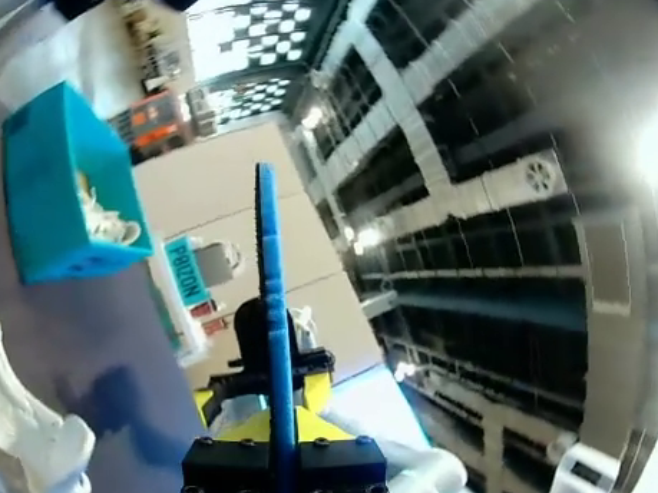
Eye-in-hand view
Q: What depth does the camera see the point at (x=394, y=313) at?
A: Somewhere near 25.7 ft.
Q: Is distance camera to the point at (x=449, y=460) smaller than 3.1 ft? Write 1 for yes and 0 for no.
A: 1
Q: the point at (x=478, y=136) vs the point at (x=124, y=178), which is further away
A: The farther one is the point at (x=478, y=136).
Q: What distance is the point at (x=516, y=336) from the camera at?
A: Looks like 15.6 ft.
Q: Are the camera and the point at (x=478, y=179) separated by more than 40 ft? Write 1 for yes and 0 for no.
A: 0
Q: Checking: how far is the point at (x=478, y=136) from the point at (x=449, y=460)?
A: Straight line: 17.8 ft.
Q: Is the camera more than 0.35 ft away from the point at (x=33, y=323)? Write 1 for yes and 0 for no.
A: 1
